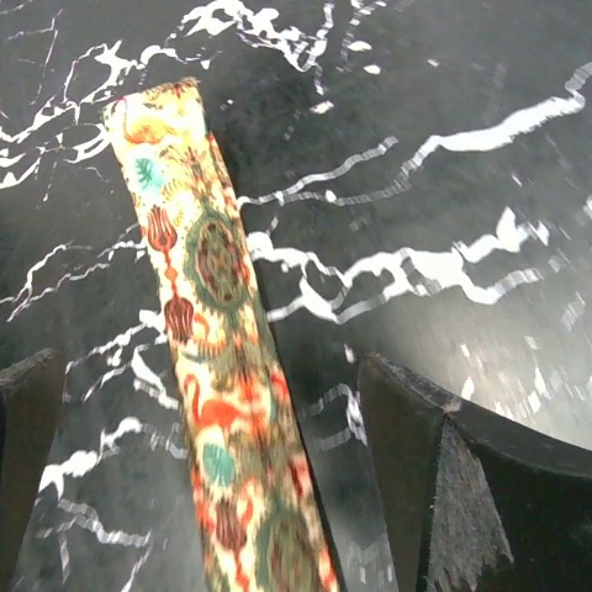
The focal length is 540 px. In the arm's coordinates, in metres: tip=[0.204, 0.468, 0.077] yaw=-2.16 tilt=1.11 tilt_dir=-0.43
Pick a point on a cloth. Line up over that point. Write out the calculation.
Cloth: pixel (267, 554)
Spot straight below the gripper: (249, 375)
Error right in the picture ≈ 0.006 m
Error up in the picture ≈ -0.059 m
Picture right, in the arm's axes = (cos(yaw), sin(yaw)) = (cos(-2.16), sin(-2.16)) = (-0.556, -0.831)
Picture up, in the arm's axes = (-sin(yaw), cos(yaw)) = (0.831, -0.556)
Move = error right × picture right + error up × picture up = 0.006 × (-0.556, -0.831) + (-0.059) × (0.831, -0.556) = (-0.052, 0.028) m
Target = tip + move = (0.204, 0.468) + (-0.052, 0.028) = (0.152, 0.496) m
Length of the move = √((-0.052)² + 0.028²) = 0.059 m
Already lined up (within 0.02 m)? 0.059 ≥ 0.02, so no
